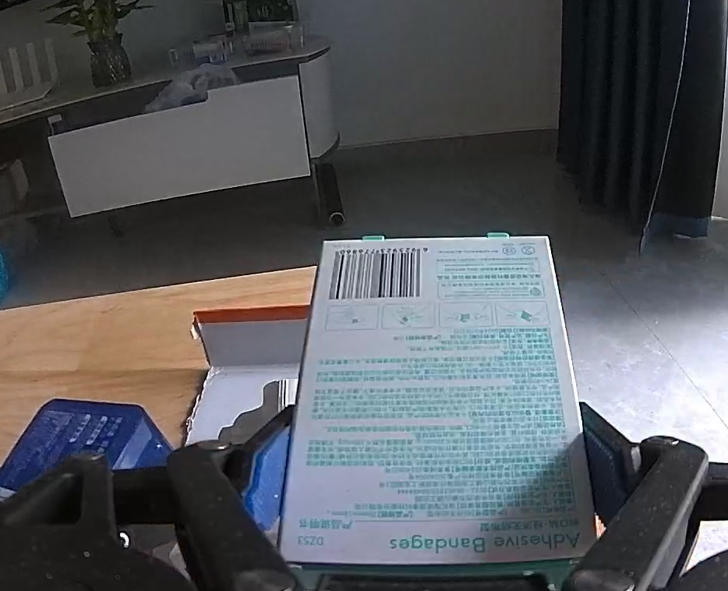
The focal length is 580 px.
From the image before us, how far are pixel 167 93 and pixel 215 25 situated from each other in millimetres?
384

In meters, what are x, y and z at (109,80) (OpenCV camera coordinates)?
(-0.649, -0.523, 1.285)

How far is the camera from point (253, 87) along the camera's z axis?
1.124m

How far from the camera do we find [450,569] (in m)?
0.097

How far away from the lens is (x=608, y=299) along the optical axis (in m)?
1.048

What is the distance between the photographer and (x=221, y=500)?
0.079 m

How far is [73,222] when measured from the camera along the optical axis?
1609 millimetres

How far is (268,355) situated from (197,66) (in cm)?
102.4

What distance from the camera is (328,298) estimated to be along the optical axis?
142mm

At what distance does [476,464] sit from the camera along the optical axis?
0.109m

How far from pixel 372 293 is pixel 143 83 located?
1.261 meters

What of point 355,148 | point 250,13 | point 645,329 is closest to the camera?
point 645,329

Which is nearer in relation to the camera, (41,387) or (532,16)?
(41,387)

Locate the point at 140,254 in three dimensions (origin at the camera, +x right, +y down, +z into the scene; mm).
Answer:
(-577, -101, 1420)

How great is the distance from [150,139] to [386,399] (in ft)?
3.925

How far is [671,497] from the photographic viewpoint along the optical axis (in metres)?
0.070

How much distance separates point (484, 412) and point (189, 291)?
1.413ft

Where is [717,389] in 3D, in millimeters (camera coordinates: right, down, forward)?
(566, 158, 808)

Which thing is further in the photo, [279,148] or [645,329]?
[279,148]

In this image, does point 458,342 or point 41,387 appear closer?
point 458,342

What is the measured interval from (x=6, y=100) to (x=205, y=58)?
65.7 centimetres

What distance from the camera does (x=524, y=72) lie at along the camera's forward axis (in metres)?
1.541

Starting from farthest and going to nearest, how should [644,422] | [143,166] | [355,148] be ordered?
1. [355,148]
2. [143,166]
3. [644,422]
